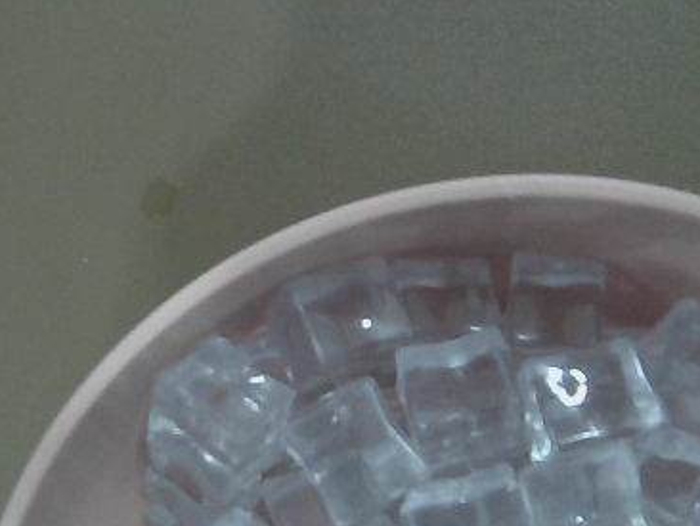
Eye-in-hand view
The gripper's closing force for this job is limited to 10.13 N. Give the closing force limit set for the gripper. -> The gripper's closing force limit is 10.13 N.
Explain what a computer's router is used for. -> A router directs data between networks, such as between a home network and the internet.
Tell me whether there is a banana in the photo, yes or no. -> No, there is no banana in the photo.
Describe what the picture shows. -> A pale pinkish bowl filled with clear, ice-like cubes sits on a plain grey-green surface.
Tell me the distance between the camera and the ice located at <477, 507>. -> 190mm.
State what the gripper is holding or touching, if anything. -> Nothing visible; no gripper in view.
